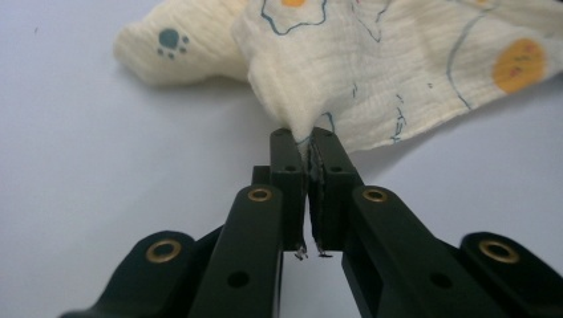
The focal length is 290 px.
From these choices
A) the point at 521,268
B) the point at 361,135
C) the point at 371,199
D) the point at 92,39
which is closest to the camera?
the point at 521,268

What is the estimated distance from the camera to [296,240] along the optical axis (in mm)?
87

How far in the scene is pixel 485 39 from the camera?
0.597ft

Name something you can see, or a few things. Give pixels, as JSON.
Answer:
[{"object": "fabric", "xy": [371, 73]}]

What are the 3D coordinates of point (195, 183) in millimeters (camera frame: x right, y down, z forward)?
(-45, 13, 150)

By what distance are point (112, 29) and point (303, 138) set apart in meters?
0.160

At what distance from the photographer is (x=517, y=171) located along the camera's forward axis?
0.180 m

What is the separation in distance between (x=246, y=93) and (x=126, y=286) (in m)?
0.143

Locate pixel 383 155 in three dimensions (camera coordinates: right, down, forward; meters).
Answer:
(0.060, -0.002, 0.171)

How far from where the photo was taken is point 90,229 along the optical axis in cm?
13.4

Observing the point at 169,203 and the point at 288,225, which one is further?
the point at 169,203

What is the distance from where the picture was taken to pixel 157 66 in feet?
0.525

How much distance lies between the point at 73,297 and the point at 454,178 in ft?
0.667

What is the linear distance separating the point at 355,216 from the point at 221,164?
98mm

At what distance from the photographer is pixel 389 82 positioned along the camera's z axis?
0.172 m

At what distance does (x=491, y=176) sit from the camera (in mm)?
175

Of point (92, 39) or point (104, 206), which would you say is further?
point (92, 39)

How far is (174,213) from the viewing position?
14.2cm
